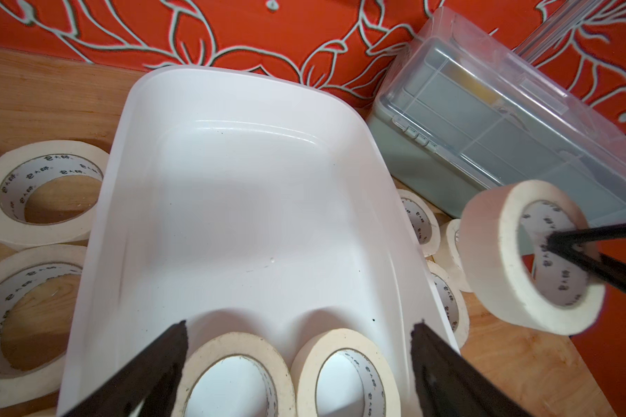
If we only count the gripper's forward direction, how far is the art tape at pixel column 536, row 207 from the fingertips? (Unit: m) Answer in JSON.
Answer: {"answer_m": 0.117}
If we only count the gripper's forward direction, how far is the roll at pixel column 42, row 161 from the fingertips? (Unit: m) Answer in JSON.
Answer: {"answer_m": 0.180}
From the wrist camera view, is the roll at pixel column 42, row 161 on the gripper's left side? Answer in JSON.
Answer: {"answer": true}
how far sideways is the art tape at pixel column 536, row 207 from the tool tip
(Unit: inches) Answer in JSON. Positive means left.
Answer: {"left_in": -8.3}
